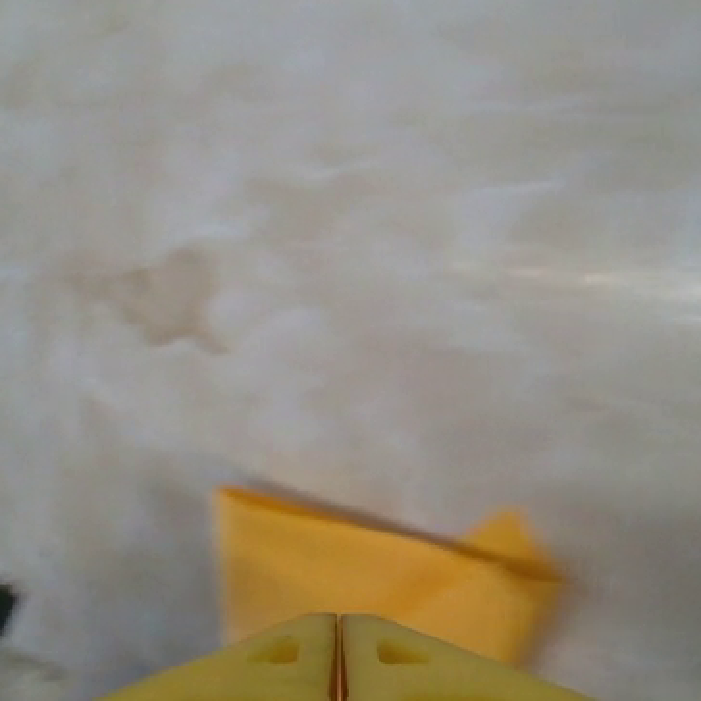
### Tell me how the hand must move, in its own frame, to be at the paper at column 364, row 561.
The gripper should go 0.5 centimetres right, 2.7 centimetres down and 4.9 centimetres forward.

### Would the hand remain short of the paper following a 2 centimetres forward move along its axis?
yes

